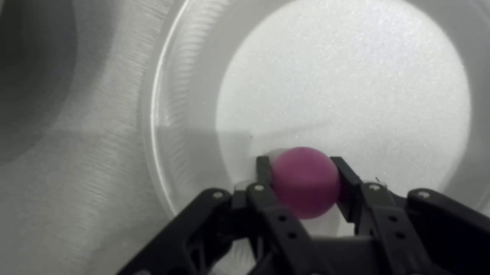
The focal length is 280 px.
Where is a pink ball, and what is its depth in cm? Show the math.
Pixel: (304, 187)
Edge pixels: (299, 147), (310, 219)
Span in the image = sqrt((310 - 299)**2 + (219 - 147)**2) = 73 px
Physical span ~ 3.9 cm
Distance = focal length * physical span / span in the image = 280 * 3.9 / 73 = 15.0 cm
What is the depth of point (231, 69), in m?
0.168
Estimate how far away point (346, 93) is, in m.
0.175
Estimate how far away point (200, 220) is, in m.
0.103
